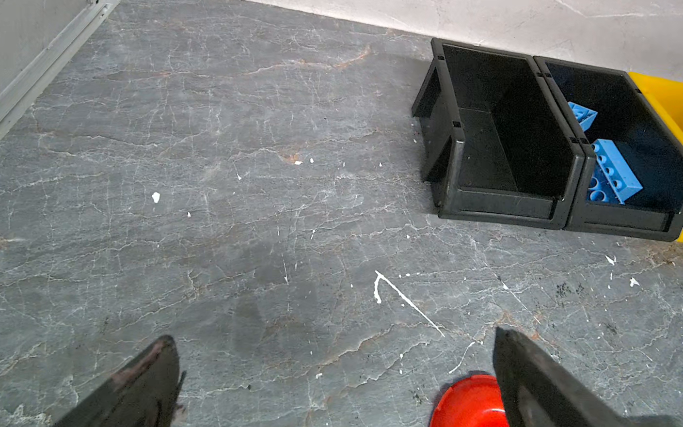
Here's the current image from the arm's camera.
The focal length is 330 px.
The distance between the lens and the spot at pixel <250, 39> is 0.411 m.
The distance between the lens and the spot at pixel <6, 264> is 0.244 m.
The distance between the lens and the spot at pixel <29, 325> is 0.230 m.
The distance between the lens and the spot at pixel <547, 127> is 0.315 m.
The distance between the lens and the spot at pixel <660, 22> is 0.488 m.
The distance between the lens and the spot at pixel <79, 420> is 0.067 m.
